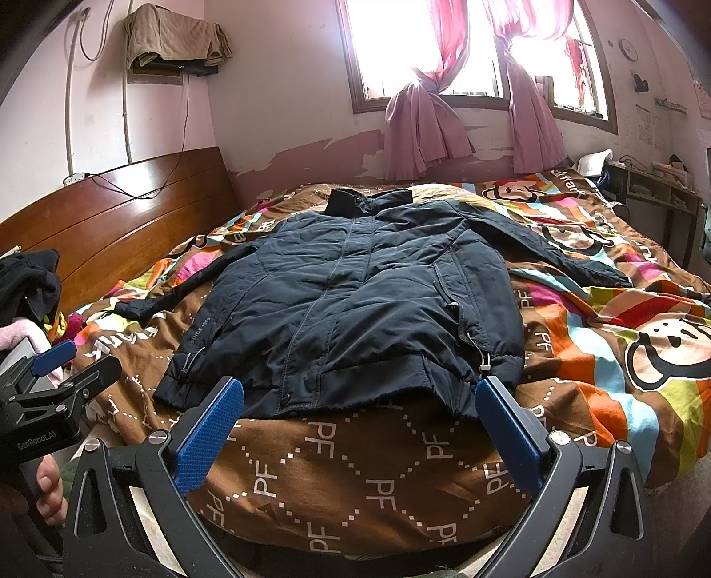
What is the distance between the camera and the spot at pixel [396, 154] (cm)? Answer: ~134.1 centimetres.
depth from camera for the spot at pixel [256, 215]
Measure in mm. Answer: ~1149 millimetres.
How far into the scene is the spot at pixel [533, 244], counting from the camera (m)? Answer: ~0.492 metres.
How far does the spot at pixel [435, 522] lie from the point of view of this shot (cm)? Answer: ~17.8 centimetres.
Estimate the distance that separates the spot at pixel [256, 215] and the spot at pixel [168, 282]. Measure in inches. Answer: ~21.8 inches.
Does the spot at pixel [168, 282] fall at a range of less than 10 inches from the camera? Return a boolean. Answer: False
